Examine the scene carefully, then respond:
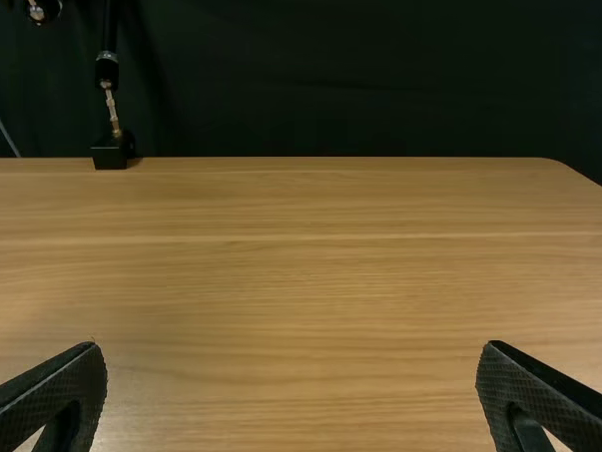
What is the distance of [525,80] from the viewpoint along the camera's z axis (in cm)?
66.0

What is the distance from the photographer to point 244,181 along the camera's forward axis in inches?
21.08

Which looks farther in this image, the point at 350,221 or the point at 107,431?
the point at 350,221

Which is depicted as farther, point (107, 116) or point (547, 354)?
point (107, 116)

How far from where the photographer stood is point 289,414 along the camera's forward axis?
0.813 ft

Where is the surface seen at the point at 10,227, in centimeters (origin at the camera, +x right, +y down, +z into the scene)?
(-32.7, 0.2, 42.1)

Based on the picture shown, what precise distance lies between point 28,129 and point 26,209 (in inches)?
10.79

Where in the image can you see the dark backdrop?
[374,70]

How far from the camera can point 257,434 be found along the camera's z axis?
9.27 inches

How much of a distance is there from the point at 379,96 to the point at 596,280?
0.430 m

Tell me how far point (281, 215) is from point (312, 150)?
28.6cm

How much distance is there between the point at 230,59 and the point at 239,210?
31.0 centimetres

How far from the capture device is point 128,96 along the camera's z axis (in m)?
0.661

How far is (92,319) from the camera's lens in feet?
1.020

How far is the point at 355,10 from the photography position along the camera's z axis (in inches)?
23.78

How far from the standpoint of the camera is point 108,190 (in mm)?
505

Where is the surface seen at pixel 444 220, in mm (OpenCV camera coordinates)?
(169, -7, 462)

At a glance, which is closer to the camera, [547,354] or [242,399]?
[242,399]
